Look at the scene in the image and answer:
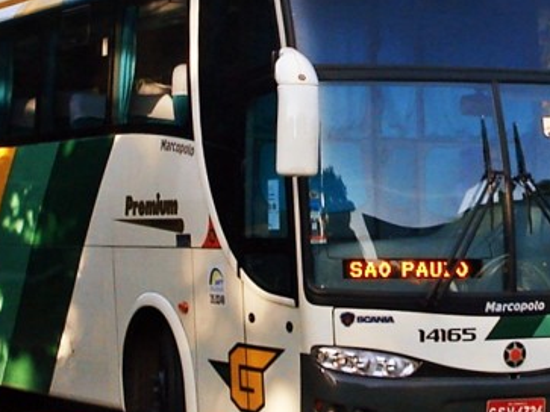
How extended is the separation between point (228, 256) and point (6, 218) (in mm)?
4140

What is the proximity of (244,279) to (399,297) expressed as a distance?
1.18 m

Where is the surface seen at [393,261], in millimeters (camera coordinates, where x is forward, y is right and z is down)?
(10255, 659, 309)

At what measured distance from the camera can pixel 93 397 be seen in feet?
43.5

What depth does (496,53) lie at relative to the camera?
10859mm

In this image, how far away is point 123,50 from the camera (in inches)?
507

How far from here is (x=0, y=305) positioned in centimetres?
1500

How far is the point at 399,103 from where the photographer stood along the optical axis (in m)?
10.5

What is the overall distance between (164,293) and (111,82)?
1.72m

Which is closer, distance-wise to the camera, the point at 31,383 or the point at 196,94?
the point at 196,94

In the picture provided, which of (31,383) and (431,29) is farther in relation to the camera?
(31,383)

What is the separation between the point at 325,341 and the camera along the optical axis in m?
10.2

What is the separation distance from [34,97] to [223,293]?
12.6 feet

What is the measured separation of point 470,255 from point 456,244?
102 mm

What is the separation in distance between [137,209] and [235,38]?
178 centimetres

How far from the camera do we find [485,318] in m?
10.3

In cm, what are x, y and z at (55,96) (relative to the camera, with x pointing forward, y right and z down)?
(1404, -168, -84)

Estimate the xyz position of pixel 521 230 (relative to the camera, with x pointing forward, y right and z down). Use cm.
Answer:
(1050, 141, 14)

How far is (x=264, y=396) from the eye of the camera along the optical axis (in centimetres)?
1075

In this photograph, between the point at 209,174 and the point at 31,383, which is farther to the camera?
the point at 31,383

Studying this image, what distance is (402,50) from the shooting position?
10.7 metres
